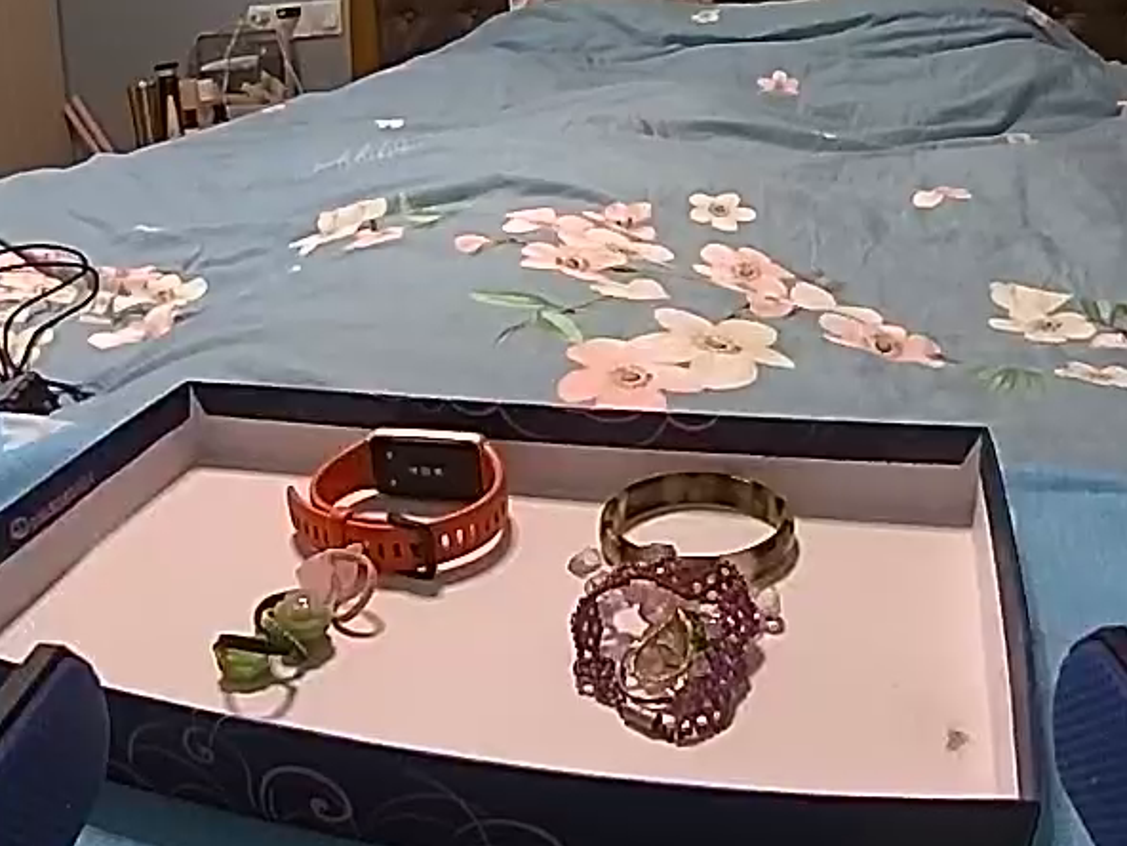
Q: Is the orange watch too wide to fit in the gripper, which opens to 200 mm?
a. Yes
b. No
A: b.
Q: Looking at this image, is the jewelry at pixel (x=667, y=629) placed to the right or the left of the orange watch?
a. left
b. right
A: b.
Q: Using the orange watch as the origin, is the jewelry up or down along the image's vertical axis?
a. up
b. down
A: b.
